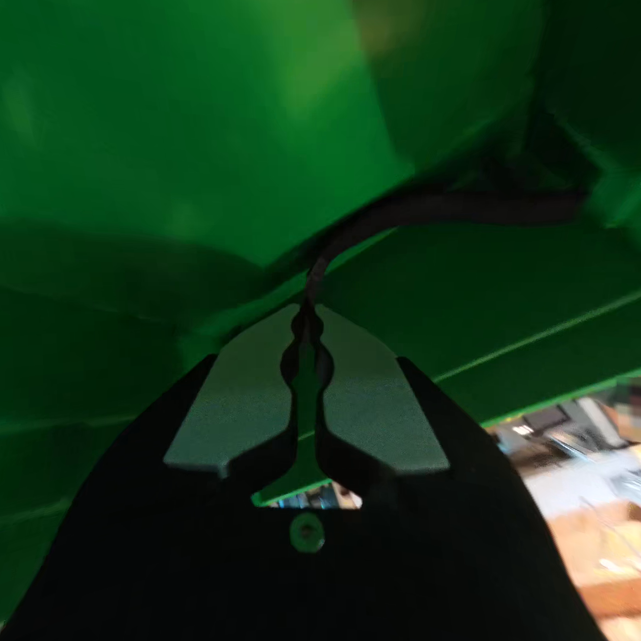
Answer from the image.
camera to the point at column 117, row 219 longer than camera to the point at column 573, row 415? no
I'd like the distance from the camera to the point at column 180, row 86. Report lengths in centimetres. 7
Which of the two, the point at column 608, row 5 or the point at column 526, row 76, is further from the camera? point at column 526, row 76
